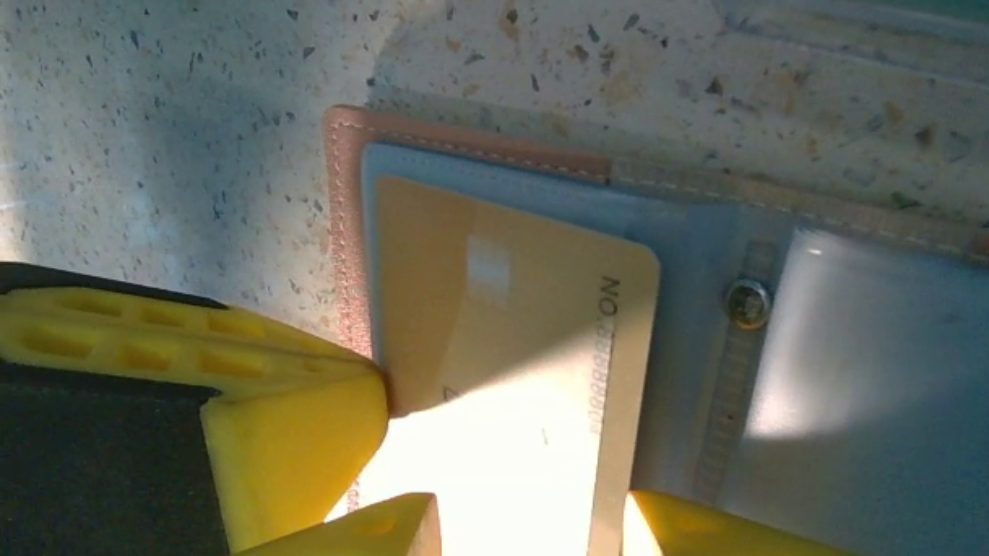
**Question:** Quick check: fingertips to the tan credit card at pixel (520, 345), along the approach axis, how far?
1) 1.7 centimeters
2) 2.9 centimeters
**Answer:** 1

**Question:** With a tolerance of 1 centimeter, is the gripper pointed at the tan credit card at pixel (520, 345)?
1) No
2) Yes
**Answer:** 1

